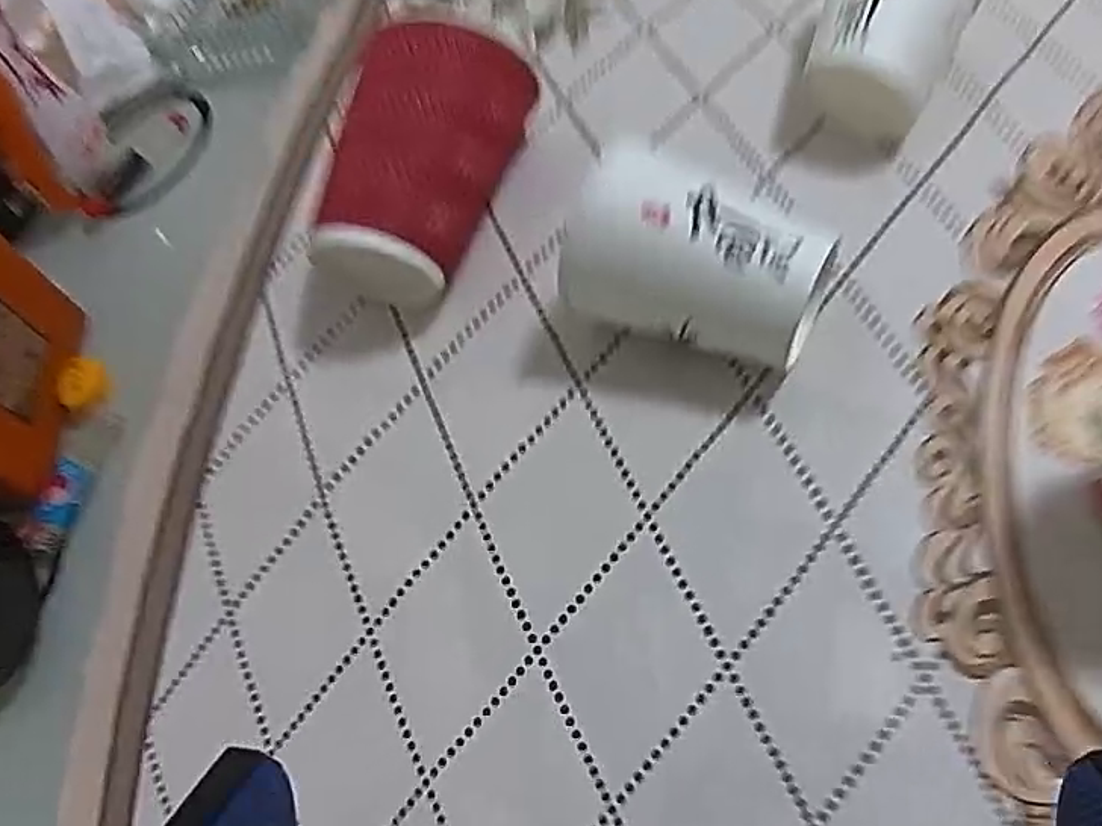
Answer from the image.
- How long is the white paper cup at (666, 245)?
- Roughly 9.2 centimetres.
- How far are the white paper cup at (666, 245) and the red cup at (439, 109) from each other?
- Just about 12.5 centimetres.
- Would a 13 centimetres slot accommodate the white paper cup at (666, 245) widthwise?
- yes
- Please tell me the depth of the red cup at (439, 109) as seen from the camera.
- Roughly 35.4 centimetres.
